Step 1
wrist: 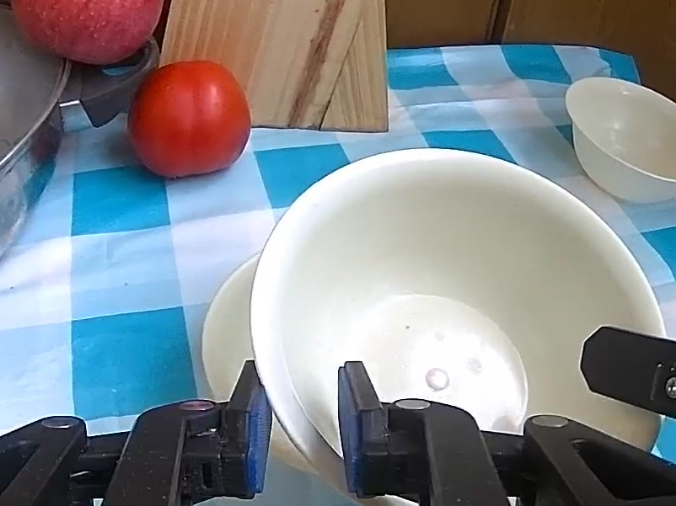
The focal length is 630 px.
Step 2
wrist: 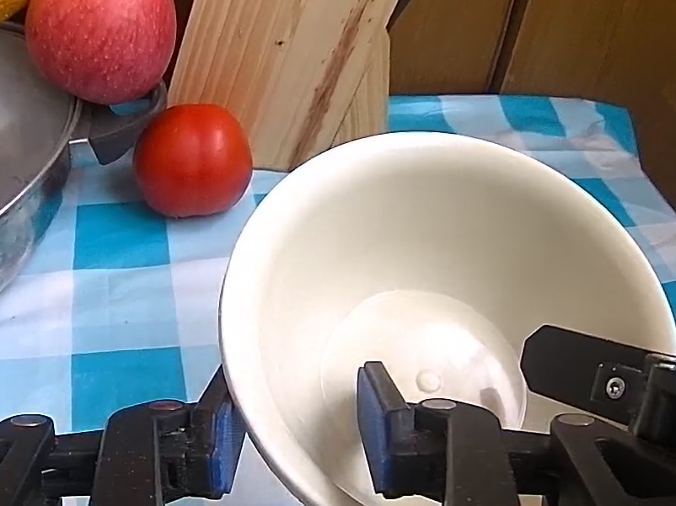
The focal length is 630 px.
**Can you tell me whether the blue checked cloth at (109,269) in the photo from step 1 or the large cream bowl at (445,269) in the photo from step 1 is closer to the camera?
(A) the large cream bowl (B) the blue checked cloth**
(A)

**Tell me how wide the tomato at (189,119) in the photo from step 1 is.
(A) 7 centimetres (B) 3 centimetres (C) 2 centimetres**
(A)

